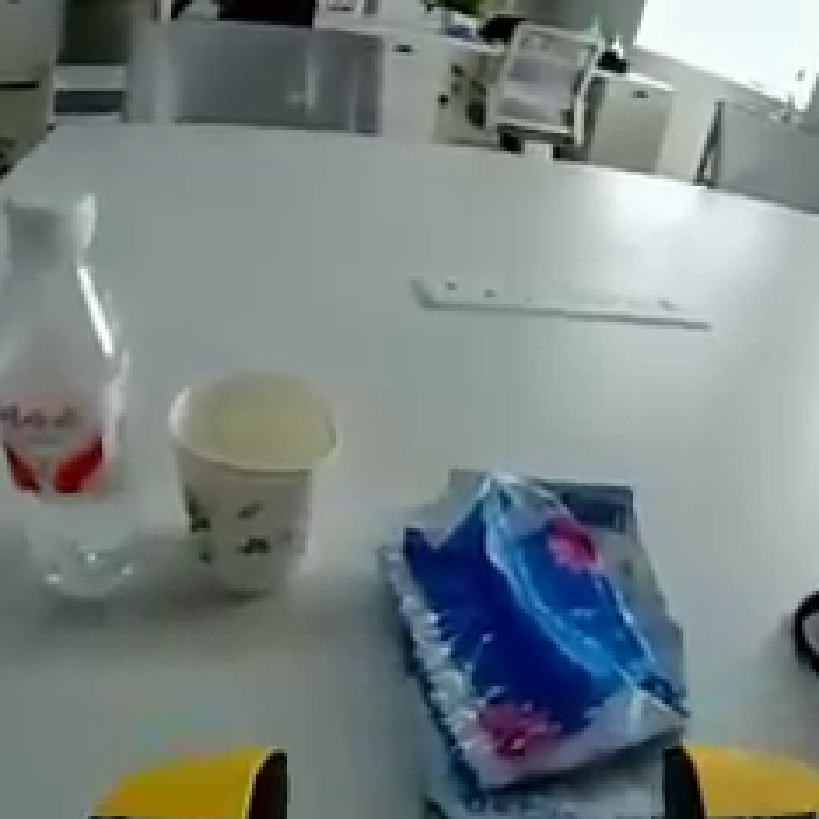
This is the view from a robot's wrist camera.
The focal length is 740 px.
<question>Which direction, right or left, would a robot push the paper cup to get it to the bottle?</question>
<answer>left</answer>
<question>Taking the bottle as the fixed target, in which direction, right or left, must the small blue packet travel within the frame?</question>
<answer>left</answer>
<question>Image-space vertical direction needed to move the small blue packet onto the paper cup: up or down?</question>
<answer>up</answer>
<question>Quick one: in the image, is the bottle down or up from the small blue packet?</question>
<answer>up</answer>
